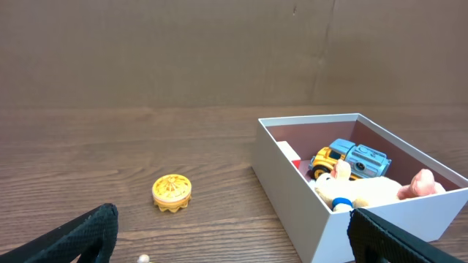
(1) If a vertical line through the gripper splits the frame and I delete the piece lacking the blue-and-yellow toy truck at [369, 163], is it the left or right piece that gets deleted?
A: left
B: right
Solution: A
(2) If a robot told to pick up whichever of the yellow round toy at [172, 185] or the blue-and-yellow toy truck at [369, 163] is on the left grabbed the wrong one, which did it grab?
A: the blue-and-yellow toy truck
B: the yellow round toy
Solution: A
